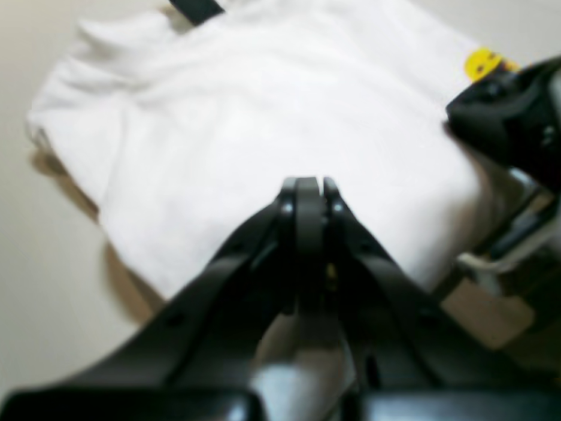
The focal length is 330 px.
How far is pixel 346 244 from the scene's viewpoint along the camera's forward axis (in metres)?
0.087

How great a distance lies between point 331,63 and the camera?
0.192 metres

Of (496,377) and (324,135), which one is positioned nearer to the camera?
(496,377)

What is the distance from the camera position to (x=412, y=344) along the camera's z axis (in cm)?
5.6

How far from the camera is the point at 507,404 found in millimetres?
35

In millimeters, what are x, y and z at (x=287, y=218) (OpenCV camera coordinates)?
(2, 2, 101)

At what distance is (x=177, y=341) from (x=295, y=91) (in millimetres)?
158

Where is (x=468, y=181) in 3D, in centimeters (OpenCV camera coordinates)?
(8.5, -1.3, 14.0)

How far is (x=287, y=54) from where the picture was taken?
0.666ft

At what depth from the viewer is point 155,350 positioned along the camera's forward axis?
0.187ft

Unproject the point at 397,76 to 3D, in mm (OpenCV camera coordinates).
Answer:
(66, -76, 179)

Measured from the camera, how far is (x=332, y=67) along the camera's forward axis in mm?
190

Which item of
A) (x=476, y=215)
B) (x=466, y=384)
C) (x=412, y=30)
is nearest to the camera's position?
(x=466, y=384)

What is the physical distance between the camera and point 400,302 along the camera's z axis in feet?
0.213

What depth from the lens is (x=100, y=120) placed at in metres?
0.205

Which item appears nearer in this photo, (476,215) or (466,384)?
(466,384)

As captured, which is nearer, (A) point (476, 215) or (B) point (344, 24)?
(A) point (476, 215)

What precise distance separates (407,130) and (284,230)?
99mm

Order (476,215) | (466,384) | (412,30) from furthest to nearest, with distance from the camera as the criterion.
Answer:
1. (412,30)
2. (476,215)
3. (466,384)

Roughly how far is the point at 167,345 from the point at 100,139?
6.87 inches

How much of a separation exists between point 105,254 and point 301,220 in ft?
0.380

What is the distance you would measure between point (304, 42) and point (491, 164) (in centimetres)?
13.4
